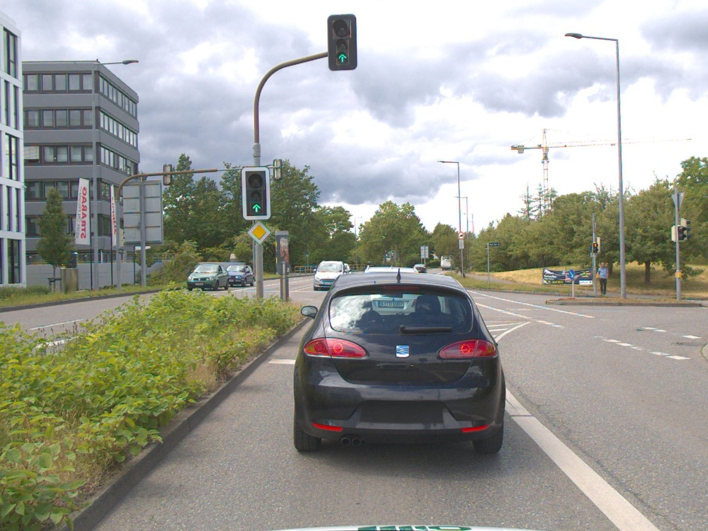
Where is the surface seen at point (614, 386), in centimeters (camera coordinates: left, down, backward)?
(-335, 149, -909)

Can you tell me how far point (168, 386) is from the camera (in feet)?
22.8

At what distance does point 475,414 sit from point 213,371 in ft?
13.8

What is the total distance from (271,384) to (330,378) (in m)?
4.26

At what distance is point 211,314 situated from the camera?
11870mm

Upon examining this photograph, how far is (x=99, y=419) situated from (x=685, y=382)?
753cm

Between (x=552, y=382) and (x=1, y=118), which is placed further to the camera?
(x=1, y=118)

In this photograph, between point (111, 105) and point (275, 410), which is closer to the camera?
point (275, 410)

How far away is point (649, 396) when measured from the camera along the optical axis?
8544mm

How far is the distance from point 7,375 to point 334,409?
343cm

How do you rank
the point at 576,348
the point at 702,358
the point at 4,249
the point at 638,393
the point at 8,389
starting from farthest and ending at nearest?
1. the point at 4,249
2. the point at 576,348
3. the point at 702,358
4. the point at 638,393
5. the point at 8,389

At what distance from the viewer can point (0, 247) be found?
4897 centimetres

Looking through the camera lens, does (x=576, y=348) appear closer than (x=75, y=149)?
Yes

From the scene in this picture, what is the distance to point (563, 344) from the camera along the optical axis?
565 inches

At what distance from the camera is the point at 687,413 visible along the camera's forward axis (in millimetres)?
7546

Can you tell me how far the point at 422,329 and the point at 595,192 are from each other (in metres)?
52.4

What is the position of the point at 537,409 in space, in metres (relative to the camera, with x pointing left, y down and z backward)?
(-2.00, 1.50, -7.74)

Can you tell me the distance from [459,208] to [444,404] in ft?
197

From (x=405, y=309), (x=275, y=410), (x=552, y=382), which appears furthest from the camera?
(x=552, y=382)

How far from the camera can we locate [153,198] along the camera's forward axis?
40.4 m

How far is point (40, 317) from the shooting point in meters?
21.5

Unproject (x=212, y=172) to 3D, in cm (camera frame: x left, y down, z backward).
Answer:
(673, -422, -3429)

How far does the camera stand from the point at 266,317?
14.3m
